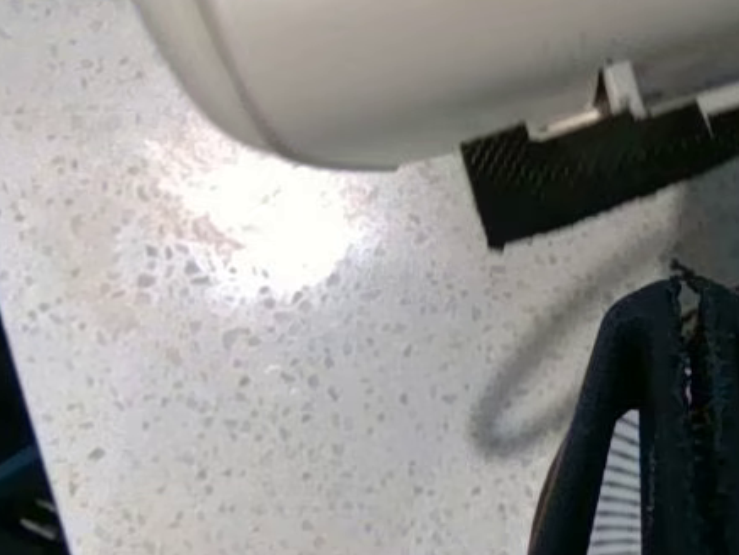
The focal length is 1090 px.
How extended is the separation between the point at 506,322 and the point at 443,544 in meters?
0.073

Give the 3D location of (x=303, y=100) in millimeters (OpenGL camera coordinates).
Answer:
(-8, 24, -160)

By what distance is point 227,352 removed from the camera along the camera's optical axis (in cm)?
33.7

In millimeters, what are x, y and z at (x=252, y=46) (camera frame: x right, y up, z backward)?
(-15, 31, -155)

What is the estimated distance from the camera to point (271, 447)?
34.1 centimetres

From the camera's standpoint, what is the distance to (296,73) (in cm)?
15.6

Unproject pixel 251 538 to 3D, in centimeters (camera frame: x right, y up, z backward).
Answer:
(-3.6, -8.1, -34.7)

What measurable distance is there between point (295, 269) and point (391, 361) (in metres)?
0.038

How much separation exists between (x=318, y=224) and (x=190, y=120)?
0.045 metres

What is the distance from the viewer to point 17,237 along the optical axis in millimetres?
341

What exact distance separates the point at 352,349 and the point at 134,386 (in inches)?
2.61

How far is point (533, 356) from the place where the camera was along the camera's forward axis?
1.061 ft

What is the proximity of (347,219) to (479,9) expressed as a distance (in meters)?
0.178

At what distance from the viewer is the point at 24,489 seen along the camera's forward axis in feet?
3.476

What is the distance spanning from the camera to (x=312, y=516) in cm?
34.3

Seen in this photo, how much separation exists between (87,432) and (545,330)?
0.465 ft

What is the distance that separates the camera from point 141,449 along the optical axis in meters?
0.347

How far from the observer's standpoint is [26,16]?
1.082ft
